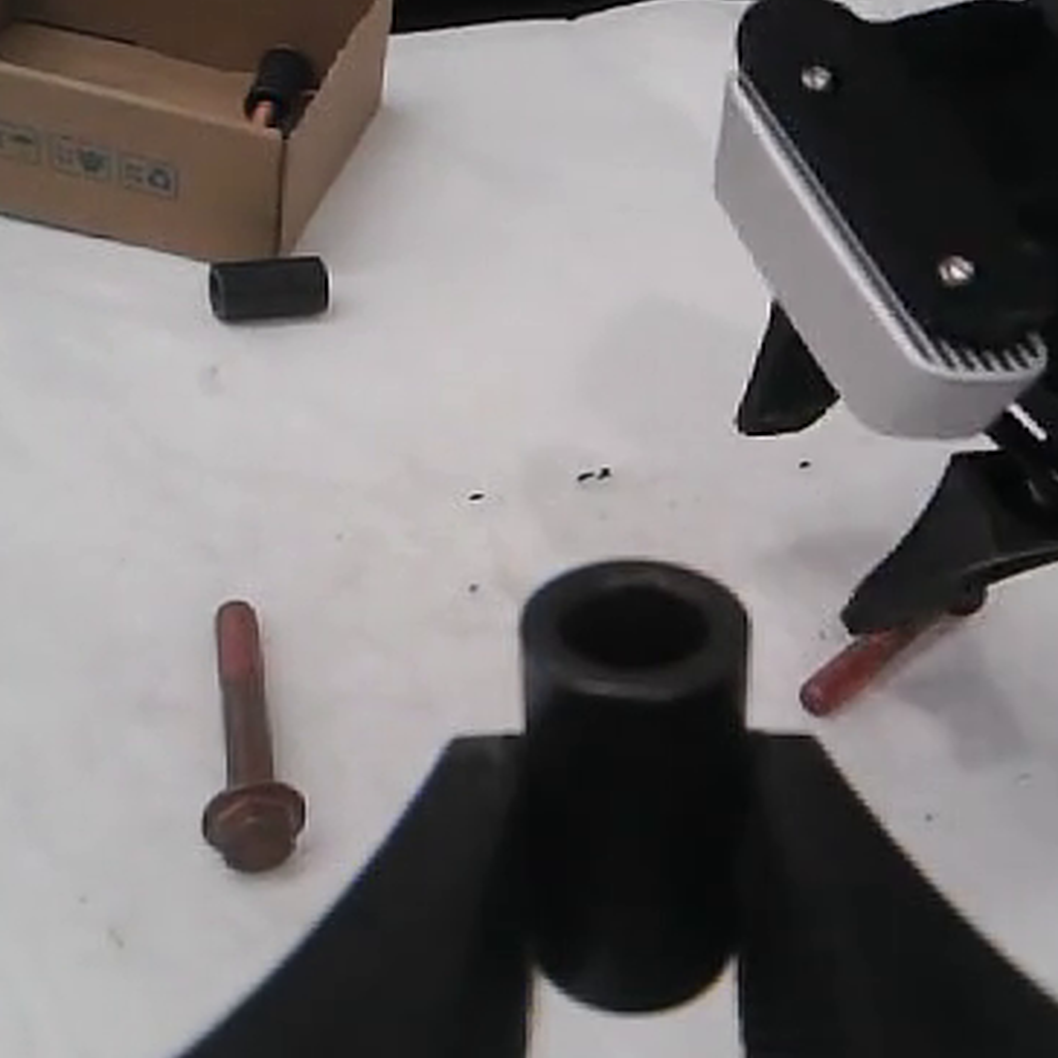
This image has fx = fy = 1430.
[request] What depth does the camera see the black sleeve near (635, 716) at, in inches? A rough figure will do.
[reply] 4 in
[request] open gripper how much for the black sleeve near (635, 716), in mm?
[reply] 17 mm
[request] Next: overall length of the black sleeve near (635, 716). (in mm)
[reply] 35 mm
